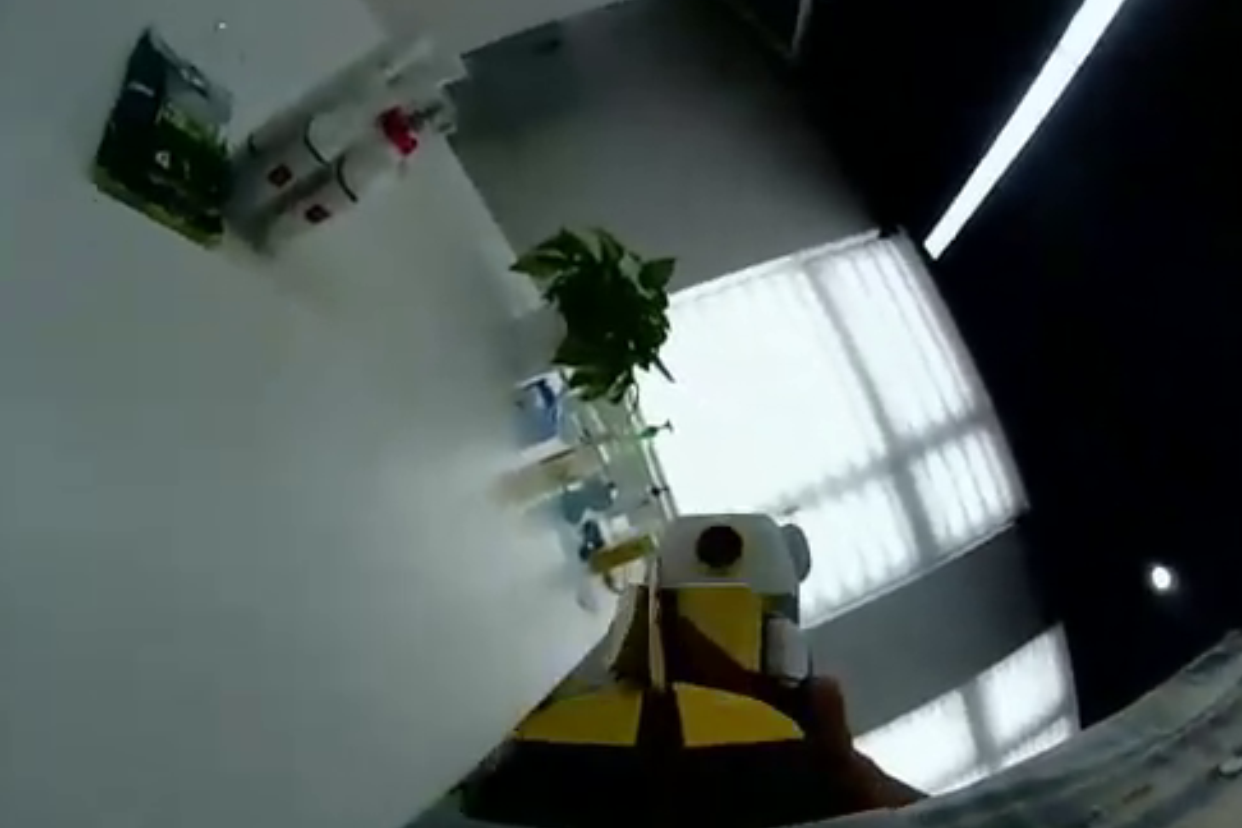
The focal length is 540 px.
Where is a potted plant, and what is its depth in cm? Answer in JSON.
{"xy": [609, 295], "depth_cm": 106.2}
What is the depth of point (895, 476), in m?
2.468
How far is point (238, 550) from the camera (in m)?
0.207
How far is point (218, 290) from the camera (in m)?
0.239
